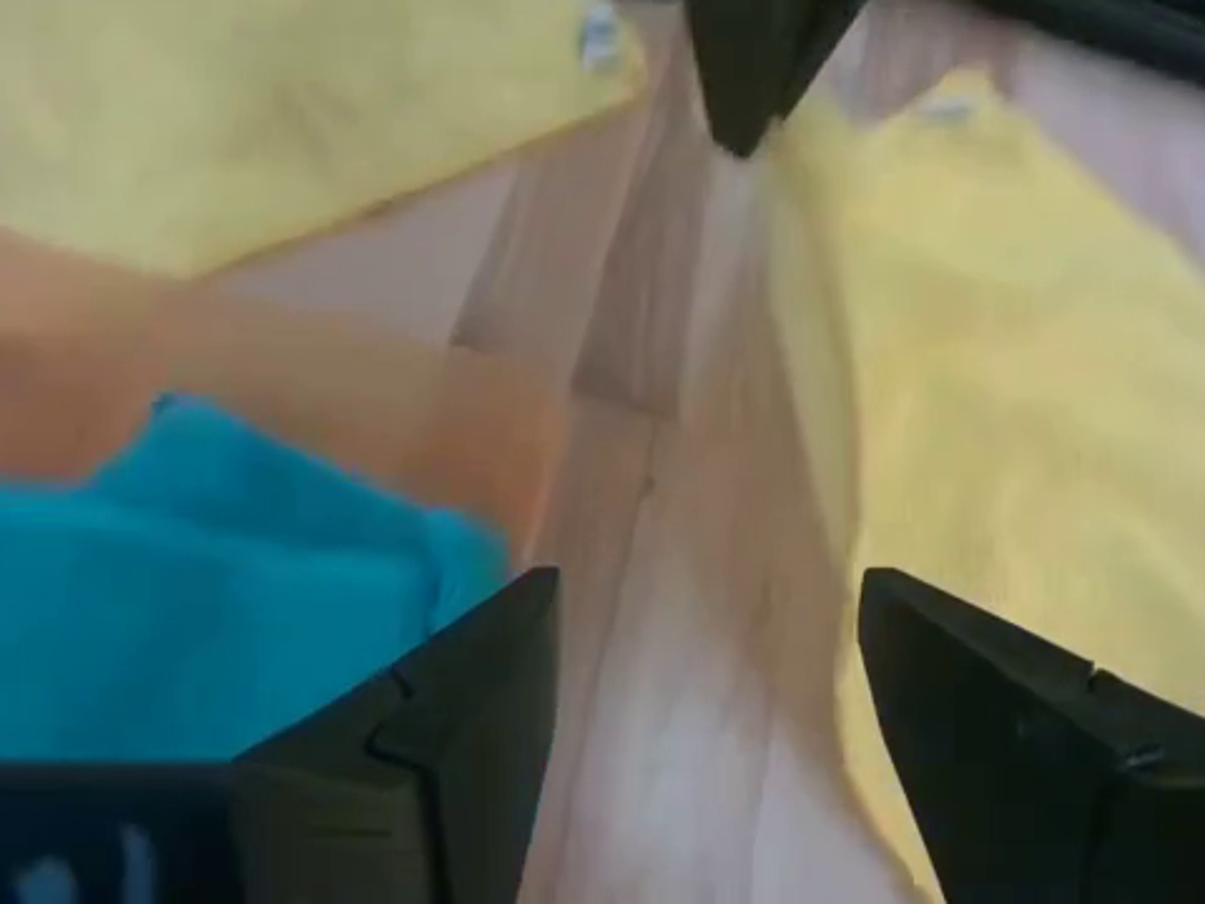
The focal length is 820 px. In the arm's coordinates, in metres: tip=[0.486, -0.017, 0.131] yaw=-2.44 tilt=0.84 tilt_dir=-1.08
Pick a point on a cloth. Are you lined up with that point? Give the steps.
Cloth: at (121, 618)
Going straight down, the gripper lands at: (560, 730)
Gap right in the picture ≈ -0.114 m
Gap up in the picture ≈ 0.019 m
Picture right, in the arm's axes = (cos(yaw), sin(yaw)) = (cos(-2.44), sin(-2.44)) = (-0.764, -0.645)
Picture up, in the arm's axes = (-sin(yaw), cos(yaw)) = (0.645, -0.764)
Move = gap right × picture right + gap up × picture up = -0.114 × (-0.764, -0.645) + 0.019 × (0.645, -0.764) = (0.099, 0.059) m
New position = tip + move = (0.486, -0.017) + (0.099, 0.059) = (0.585, 0.042) m
Distance to move = √(0.099² + 0.059²) = 0.115 m
Lined up (within 0.02 m)? 0.115 ≥ 0.02, so no
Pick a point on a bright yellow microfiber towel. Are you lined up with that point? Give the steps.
Bright yellow microfiber towel: at (1080, 460)
Going straight down, the gripper lands at: (560, 730)
Gap right in the picture ≈ 0.191 m
Gap up in the picture ≈ 0.103 m
Picture right, in the arm's axes = (cos(yaw), sin(yaw)) = (cos(-2.44), sin(-2.44)) = (-0.764, -0.645)
Picture up, in the arm's axes = (-sin(yaw), cos(yaw)) = (0.645, -0.764)
Move = gap right × picture right + gap up × picture up = 0.191 × (-0.764, -0.645) + 0.103 × (0.645, -0.764) = (-0.079, -0.202) m
New position = tip + move = (0.486, -0.017) + (-0.079, -0.202) = (0.407, -0.219) m
Distance to move = √((-0.079)² + (-0.202)²) = 0.217 m
Lined up (within 0.02 m)? 0.217 ≥ 0.02, so no
